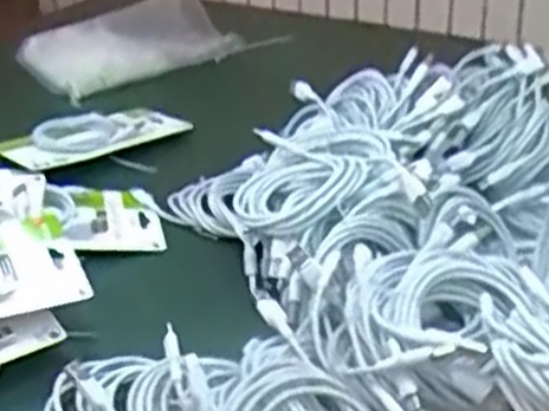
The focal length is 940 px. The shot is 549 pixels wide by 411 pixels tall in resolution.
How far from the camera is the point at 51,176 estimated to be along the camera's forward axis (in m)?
0.794

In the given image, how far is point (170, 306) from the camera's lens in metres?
0.701

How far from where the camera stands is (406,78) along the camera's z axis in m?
0.770

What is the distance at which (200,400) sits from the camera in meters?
0.529

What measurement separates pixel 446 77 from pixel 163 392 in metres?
0.356

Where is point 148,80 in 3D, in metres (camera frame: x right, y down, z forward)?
(-0.132, -0.131, 0.983)

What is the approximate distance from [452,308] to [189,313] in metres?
0.228

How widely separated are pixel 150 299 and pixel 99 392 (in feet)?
0.480

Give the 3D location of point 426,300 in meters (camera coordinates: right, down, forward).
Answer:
(0.082, 0.052, 0.529)

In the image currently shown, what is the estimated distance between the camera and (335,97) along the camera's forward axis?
796 mm

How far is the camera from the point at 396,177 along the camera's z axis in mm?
647

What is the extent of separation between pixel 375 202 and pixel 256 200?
0.269 feet

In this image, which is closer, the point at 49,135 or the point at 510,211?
the point at 510,211

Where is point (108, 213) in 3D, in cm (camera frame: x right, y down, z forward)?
(-13.5, 0.6, 76.2)

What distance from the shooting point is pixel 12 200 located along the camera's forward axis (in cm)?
72.3

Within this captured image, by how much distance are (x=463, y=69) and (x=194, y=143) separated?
10.12 inches

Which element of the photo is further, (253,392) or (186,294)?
(186,294)

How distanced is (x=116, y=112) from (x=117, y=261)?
0.775 ft

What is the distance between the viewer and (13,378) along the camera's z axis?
608mm

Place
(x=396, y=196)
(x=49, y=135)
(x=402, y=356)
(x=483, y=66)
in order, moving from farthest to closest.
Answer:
(x=49, y=135)
(x=483, y=66)
(x=396, y=196)
(x=402, y=356)

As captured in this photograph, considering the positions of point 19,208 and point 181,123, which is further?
point 181,123

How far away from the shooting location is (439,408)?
1.639 ft

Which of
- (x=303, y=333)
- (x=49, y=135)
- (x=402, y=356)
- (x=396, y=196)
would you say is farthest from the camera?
(x=49, y=135)
